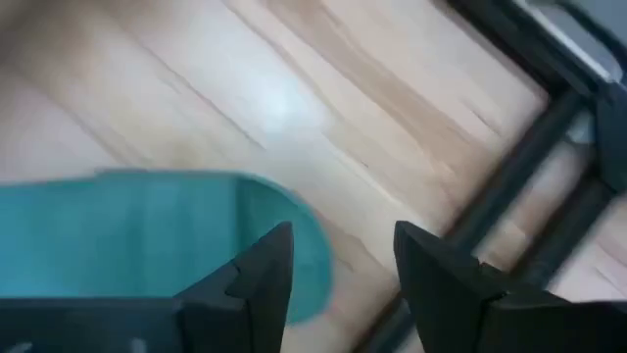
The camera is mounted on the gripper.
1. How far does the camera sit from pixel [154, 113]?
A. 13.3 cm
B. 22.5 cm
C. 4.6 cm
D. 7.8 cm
B. 22.5 cm
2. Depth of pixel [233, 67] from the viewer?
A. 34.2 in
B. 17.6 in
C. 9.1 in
C. 9.1 in
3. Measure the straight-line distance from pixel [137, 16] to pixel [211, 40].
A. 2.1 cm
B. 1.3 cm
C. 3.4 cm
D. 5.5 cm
D. 5.5 cm
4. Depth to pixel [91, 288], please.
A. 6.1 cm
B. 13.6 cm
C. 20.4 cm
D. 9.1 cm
C. 20.4 cm
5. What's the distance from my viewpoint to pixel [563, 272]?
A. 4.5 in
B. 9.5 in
B. 9.5 in
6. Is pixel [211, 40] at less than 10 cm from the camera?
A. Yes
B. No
B. No
